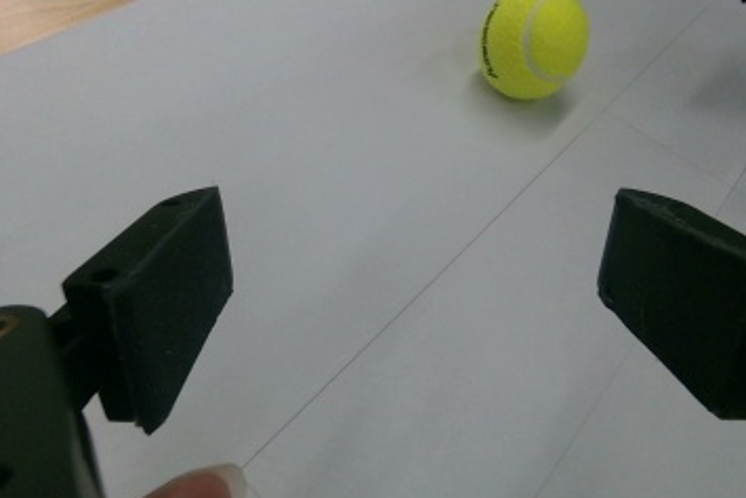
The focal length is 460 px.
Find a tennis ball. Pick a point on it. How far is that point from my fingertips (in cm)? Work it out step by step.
Where the fingertips would meet: pixel (406, 232), depth ~ 10.8 cm
Tennis ball: pixel (532, 47), depth ~ 25.8 cm
Forward = object depth - fingertip depth = 25.8 - 10.8 = 15.0 cm
Right of the fingertips ~ 7.8 cm
Down from the fingertips ~ -11.2 cm
Distance = sqrt(forward**2 + right**2 + down**2) = sqrt(15.0**2 + 7.8**2 + (-11.2)**2) = 20.3 cm
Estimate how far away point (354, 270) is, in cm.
22.6
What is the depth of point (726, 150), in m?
0.300
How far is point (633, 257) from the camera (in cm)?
9.0
